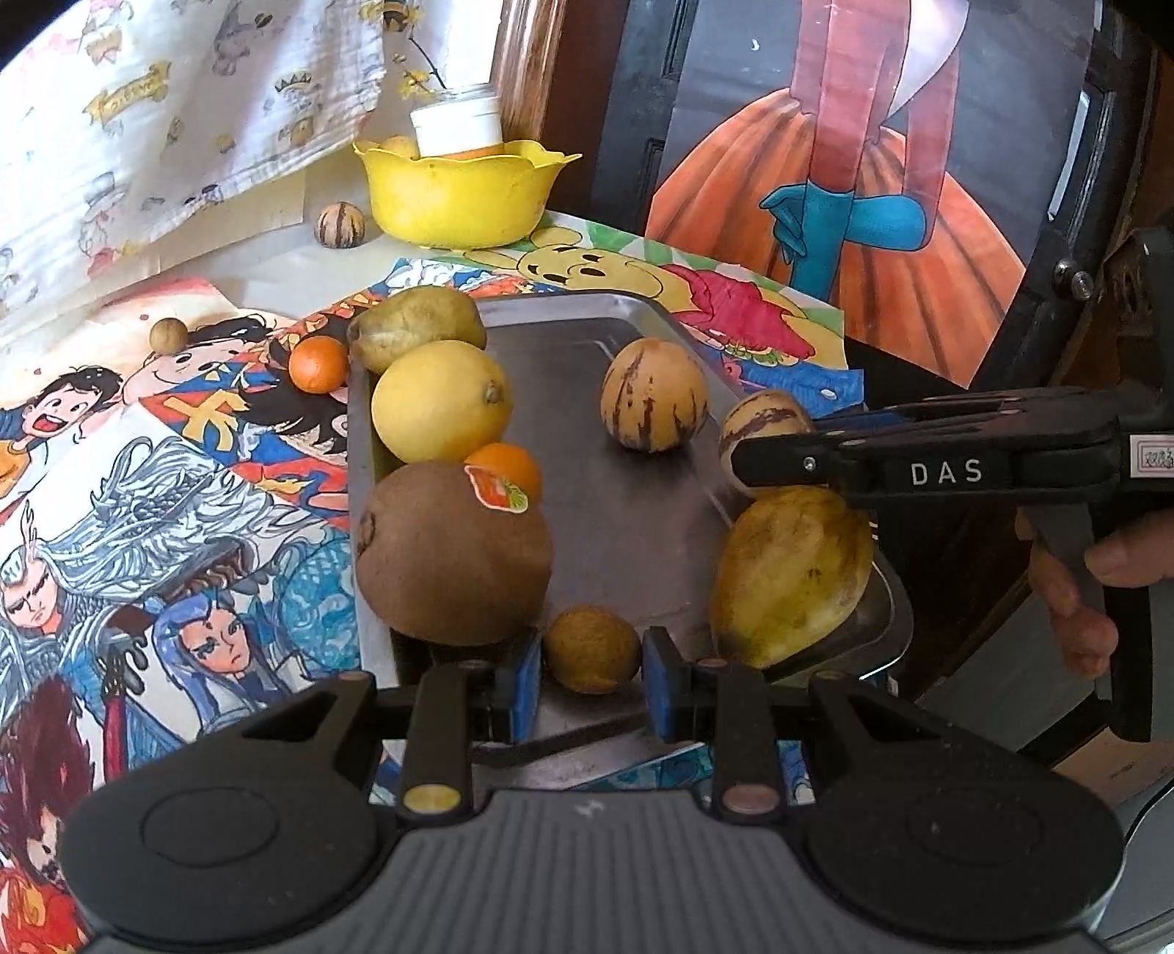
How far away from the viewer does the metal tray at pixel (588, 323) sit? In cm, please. Approx. 35 centimeters.
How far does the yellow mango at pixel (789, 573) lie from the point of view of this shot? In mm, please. Approx. 158 millimeters.
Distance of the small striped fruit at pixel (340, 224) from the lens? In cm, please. Approx. 42 centimeters.
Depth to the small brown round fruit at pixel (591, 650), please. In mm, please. Approx. 148 millimeters.
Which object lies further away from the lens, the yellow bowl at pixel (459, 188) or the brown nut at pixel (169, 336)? The yellow bowl.
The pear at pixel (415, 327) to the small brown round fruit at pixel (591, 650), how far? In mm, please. Approx. 178 millimeters.
